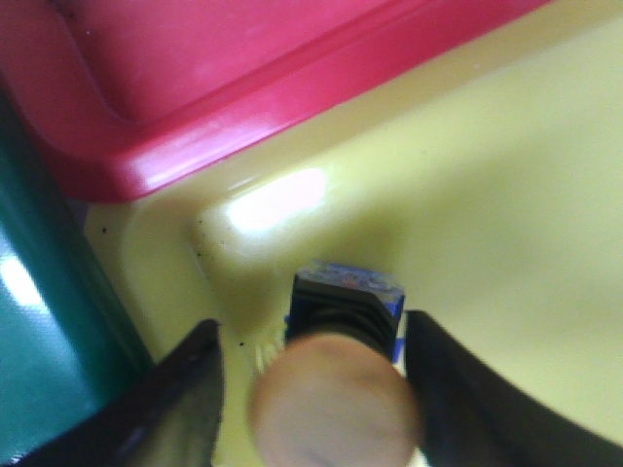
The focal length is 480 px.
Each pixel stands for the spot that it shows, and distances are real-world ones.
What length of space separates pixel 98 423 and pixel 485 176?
14.1 cm

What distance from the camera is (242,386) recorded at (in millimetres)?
178

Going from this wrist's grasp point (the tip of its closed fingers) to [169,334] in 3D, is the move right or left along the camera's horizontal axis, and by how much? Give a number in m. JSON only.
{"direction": "left", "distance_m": 0.045}

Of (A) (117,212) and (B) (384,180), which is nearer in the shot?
(A) (117,212)

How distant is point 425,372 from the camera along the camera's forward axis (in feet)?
0.327

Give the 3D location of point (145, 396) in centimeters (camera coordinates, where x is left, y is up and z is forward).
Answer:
(2.7, -2.9, 8.1)

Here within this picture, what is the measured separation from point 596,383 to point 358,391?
12.4 cm

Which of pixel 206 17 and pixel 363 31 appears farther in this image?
pixel 206 17

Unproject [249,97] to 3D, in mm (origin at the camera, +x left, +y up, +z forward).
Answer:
(17, 36, 139)

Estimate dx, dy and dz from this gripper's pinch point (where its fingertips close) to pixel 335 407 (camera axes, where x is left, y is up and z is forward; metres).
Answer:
(-0.003, -0.007, -0.014)

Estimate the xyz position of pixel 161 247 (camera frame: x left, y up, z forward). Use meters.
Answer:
(0.049, -0.008, 0.160)

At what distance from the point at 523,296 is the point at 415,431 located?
92 mm

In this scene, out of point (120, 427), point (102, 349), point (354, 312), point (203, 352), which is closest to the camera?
point (120, 427)

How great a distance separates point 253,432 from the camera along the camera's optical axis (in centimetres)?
10.6

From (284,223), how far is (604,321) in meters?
0.120

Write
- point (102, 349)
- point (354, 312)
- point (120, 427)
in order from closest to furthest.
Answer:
point (120, 427)
point (102, 349)
point (354, 312)

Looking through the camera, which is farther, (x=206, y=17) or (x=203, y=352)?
(x=206, y=17)

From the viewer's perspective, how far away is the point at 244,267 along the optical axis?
18.1cm

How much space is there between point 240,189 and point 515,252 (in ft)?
0.331

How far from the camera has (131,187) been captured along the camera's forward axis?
5.71 inches

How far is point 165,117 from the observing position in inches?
6.61

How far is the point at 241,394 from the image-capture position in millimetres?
176

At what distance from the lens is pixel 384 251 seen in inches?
6.90

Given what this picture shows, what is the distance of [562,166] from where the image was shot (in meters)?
0.166

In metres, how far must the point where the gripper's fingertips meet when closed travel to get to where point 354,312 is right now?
0.025

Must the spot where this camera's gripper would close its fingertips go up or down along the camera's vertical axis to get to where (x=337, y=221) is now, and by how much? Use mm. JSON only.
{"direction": "up", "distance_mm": 32}

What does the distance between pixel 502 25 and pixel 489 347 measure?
111 millimetres
